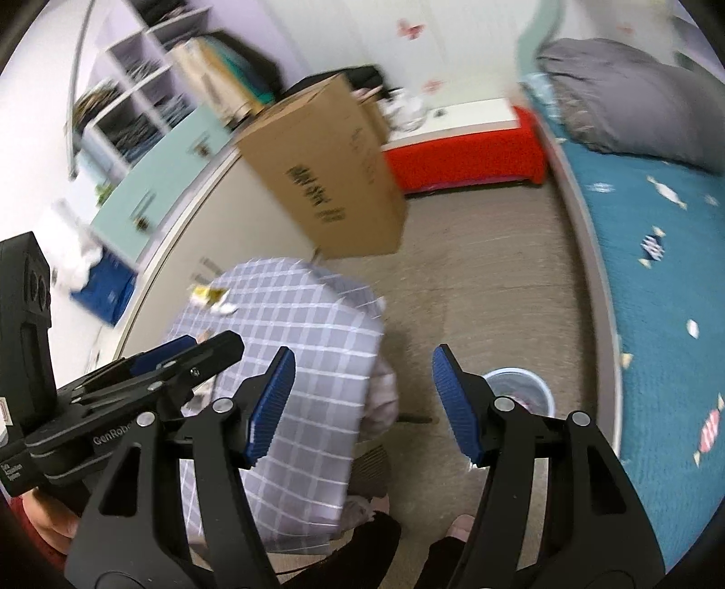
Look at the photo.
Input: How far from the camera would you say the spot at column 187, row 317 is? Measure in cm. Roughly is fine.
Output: 58 centimeters.
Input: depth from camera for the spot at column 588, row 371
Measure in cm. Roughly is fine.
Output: 69 centimeters.
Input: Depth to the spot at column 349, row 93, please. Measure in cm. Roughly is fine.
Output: 99 centimeters.
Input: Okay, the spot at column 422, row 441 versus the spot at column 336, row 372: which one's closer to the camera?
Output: The spot at column 336, row 372.
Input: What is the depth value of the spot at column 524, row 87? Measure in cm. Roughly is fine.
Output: 101 centimeters.
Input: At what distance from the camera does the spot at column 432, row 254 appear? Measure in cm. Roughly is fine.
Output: 128 centimeters.
